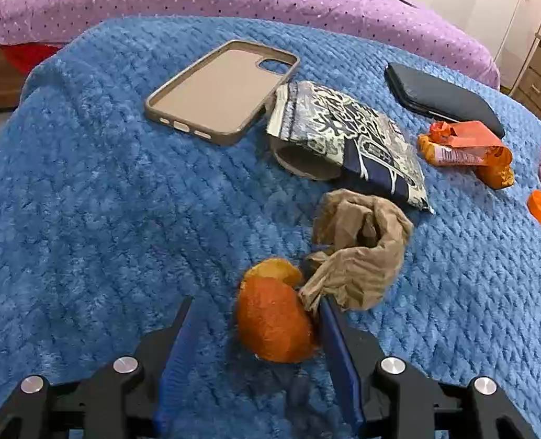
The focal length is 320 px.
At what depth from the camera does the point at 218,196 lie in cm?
16.9

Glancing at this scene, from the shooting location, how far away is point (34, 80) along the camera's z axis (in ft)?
0.748

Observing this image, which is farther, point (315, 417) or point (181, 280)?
point (181, 280)

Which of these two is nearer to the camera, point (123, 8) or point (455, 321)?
point (455, 321)

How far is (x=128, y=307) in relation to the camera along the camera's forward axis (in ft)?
0.405

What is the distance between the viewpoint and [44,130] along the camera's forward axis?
0.177 metres

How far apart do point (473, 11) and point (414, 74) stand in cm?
250.5

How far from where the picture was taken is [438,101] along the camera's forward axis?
0.957 feet

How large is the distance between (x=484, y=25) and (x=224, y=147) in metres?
2.841

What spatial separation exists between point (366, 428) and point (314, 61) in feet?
1.039

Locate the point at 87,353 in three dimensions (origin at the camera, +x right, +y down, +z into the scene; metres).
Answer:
(-0.072, 0.053, 0.106)

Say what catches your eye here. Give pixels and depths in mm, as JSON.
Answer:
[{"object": "orange peel", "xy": [277, 324], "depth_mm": 111}]

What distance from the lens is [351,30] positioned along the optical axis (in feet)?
2.613

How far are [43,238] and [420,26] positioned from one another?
1.092 metres

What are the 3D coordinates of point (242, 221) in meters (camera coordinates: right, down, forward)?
(-0.014, 0.001, 0.161)

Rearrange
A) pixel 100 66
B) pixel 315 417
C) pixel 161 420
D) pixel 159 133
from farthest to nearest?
pixel 100 66, pixel 159 133, pixel 315 417, pixel 161 420

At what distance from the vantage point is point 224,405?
0.106m

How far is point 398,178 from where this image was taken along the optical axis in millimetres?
175
